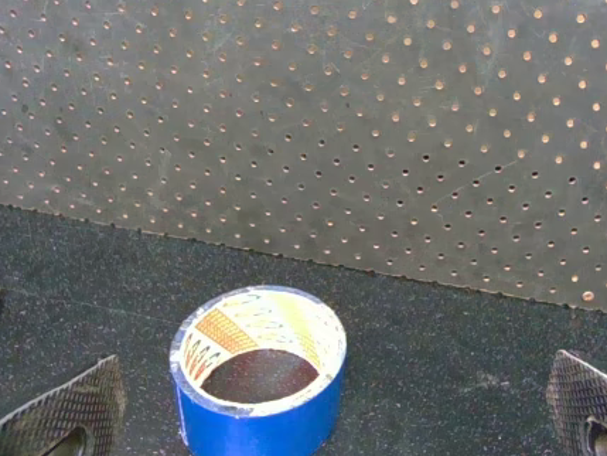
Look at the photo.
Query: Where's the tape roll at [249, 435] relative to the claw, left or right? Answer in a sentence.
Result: To center on the tape roll at [249, 435], the arm must translate left.
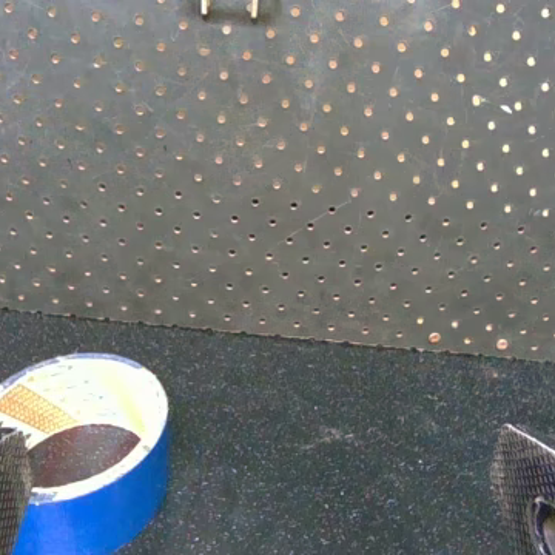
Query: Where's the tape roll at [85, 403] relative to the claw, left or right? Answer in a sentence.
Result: To center on the tape roll at [85, 403], the arm must translate left.
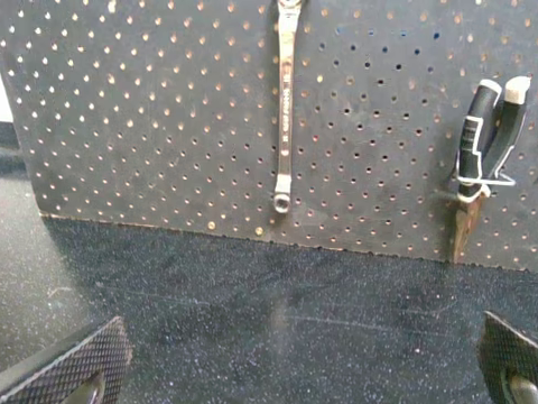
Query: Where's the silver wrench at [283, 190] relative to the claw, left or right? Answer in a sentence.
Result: To center on the silver wrench at [283, 190], the arm must translate left.
